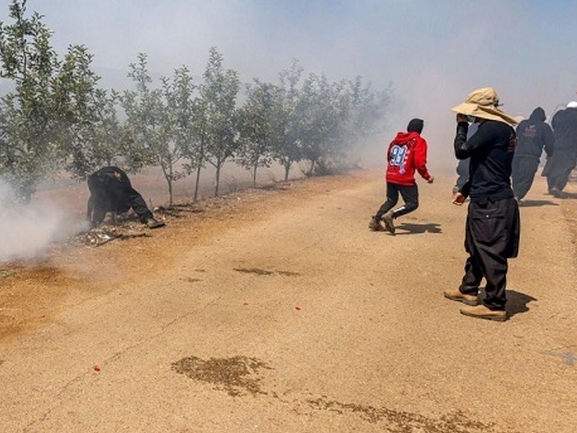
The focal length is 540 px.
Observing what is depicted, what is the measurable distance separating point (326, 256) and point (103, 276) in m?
3.12

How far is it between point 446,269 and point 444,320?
78.1 inches

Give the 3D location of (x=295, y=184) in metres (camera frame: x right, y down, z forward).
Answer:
(0.19, -1.02, 17.17)

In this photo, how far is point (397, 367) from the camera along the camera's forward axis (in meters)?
4.45

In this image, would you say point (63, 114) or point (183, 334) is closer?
point (183, 334)

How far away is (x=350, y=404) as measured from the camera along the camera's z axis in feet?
12.6

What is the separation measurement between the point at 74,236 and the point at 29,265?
2.04 meters

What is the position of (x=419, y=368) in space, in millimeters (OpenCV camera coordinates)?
(1029, 1203, 4459)

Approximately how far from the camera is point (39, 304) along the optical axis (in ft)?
18.1

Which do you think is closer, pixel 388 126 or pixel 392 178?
pixel 392 178

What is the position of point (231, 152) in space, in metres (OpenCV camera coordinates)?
(-1.64, -1.85, 15.28)

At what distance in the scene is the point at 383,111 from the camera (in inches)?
1086

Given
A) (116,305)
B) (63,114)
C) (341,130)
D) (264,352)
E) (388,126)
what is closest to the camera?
(264,352)

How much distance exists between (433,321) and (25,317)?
4016 mm

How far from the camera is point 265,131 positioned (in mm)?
15788

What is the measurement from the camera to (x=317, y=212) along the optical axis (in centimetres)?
1151

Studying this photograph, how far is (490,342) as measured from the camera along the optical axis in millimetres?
5015

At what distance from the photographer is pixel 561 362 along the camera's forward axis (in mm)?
4702

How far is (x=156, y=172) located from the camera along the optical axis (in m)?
24.7

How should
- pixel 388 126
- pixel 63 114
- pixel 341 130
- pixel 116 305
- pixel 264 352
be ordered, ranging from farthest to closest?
pixel 388 126, pixel 341 130, pixel 63 114, pixel 116 305, pixel 264 352

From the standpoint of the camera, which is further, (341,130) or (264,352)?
(341,130)

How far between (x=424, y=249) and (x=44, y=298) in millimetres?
5413

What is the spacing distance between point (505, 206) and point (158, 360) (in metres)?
3.66
